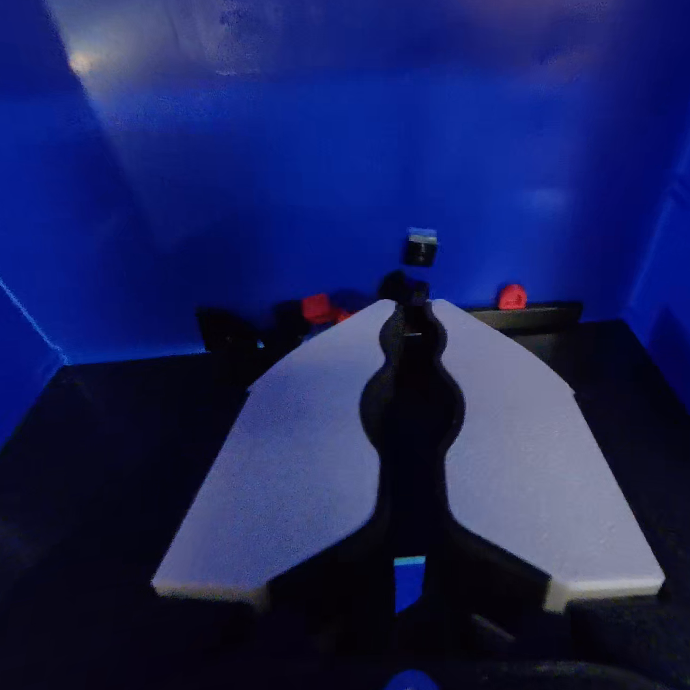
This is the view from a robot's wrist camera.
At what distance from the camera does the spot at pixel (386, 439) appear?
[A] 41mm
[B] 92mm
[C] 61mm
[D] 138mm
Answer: [D] 138mm
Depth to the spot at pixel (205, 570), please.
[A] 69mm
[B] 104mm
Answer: [A] 69mm
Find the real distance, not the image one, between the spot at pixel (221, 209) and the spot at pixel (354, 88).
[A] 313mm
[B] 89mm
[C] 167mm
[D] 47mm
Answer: [D] 47mm
